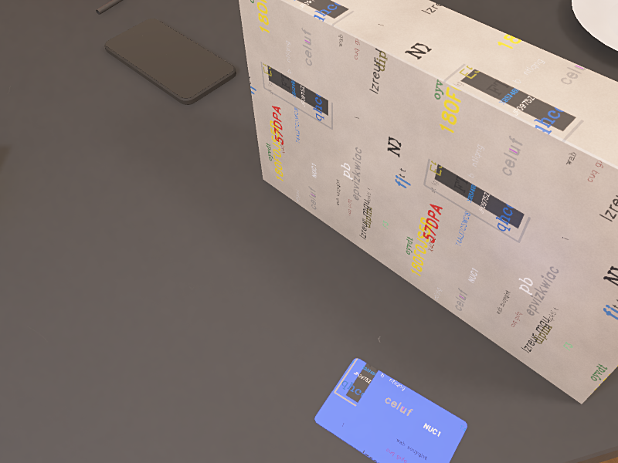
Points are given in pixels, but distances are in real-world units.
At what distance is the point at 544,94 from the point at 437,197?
0.303ft

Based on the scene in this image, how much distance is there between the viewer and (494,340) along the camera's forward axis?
1.332 feet

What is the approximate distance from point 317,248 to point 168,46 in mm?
312

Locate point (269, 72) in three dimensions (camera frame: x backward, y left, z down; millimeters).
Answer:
(-400, 28, -111)

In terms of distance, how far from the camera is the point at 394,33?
31.9cm

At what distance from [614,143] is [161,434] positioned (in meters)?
0.314

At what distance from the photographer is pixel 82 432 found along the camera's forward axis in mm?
378

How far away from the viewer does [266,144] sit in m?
0.466

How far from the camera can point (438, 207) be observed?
14.14 inches

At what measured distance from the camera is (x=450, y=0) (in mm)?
677

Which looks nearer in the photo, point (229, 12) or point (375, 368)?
point (375, 368)

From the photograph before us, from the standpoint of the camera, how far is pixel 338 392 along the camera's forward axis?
389mm

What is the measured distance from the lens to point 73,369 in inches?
15.96

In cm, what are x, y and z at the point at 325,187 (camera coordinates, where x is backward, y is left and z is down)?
(-44.2, -1.3, -3.4)

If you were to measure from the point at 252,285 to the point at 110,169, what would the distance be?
0.187m

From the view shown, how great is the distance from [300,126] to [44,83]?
341 millimetres

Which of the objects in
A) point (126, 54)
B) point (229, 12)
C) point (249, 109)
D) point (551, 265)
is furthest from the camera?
point (229, 12)

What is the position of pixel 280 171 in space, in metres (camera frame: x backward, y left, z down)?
(-0.479, 0.024, -0.050)

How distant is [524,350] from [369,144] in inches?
6.86

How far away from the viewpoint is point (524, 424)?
14.67 inches

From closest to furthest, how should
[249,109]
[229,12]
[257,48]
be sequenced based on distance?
1. [257,48]
2. [249,109]
3. [229,12]

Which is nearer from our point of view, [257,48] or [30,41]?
[257,48]
